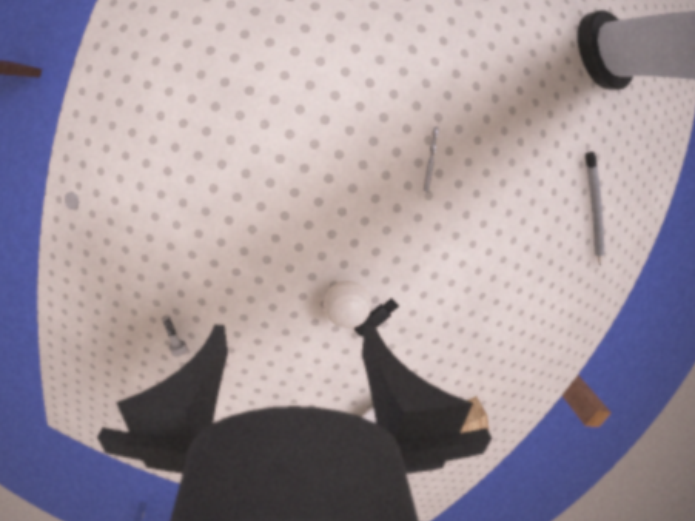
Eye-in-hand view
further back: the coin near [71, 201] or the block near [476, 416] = block
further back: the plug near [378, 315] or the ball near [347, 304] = plug
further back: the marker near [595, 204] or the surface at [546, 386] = surface at [546, 386]
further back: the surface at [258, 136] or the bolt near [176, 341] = bolt near [176, 341]
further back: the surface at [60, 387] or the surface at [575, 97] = surface at [60, 387]
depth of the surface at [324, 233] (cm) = 31
